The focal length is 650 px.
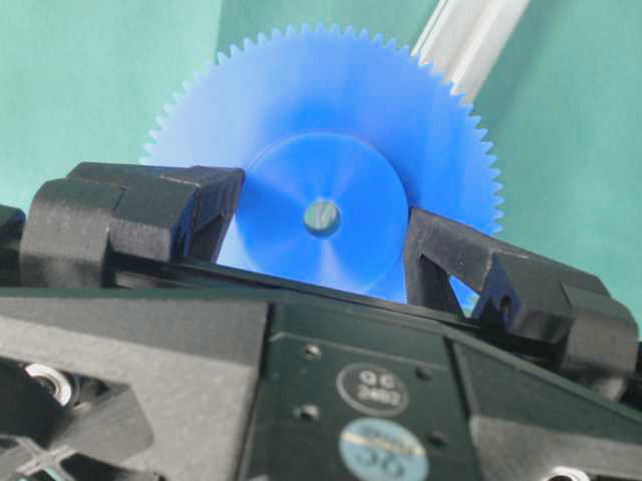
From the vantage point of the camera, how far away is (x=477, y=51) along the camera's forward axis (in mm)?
250

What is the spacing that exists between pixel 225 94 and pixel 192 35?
3.80 inches

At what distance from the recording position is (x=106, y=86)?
26.0 cm

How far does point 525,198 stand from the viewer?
0.264 meters

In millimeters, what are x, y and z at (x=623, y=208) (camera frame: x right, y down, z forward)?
(124, -17, 264)

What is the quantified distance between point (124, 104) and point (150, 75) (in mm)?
16

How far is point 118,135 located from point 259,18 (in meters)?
0.074

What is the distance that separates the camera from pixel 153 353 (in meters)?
0.090

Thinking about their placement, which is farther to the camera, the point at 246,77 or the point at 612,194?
the point at 612,194

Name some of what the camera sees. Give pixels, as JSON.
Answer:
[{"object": "gear", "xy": [331, 99]}]

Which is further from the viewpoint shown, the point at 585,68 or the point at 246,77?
the point at 585,68

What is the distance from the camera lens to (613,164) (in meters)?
0.260

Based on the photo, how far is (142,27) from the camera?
0.253 meters

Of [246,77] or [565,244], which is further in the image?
[565,244]

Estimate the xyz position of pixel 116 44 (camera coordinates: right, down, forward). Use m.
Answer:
(-0.078, -0.080, 0.255)

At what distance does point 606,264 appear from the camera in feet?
0.884

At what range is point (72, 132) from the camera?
0.872 feet
